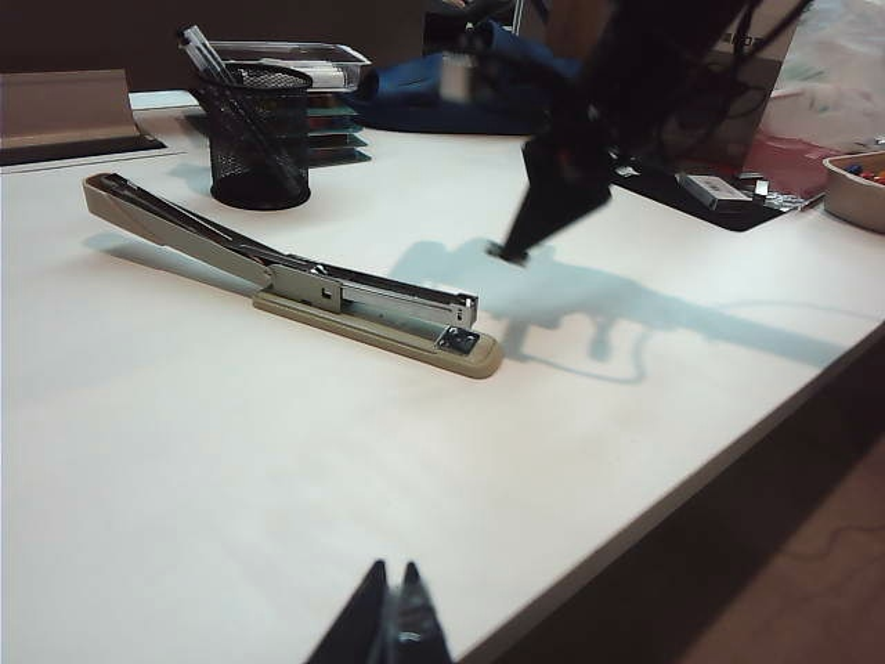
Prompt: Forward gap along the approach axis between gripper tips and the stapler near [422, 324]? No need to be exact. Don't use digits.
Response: Twenty-eight centimetres.

